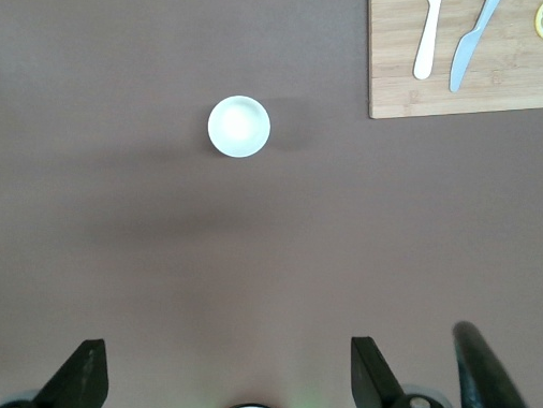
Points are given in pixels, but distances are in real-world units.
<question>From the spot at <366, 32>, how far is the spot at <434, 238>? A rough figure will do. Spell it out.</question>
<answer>thirty-two centimetres</answer>
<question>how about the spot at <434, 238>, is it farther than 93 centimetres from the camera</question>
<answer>no</answer>
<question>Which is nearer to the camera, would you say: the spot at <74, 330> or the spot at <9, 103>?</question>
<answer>the spot at <9, 103></answer>
